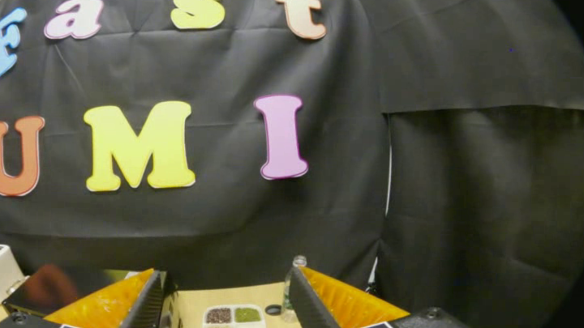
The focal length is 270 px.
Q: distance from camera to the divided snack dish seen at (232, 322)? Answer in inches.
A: ~20.8 inches
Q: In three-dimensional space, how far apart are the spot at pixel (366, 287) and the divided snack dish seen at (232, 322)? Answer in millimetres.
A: ~719 millimetres
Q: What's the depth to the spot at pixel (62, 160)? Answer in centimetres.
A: ~56.6 centimetres
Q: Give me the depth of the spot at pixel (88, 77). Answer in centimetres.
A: ~59.0 centimetres
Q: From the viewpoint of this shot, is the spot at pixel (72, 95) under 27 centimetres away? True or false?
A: False
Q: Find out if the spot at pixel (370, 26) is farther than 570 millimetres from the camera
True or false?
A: True
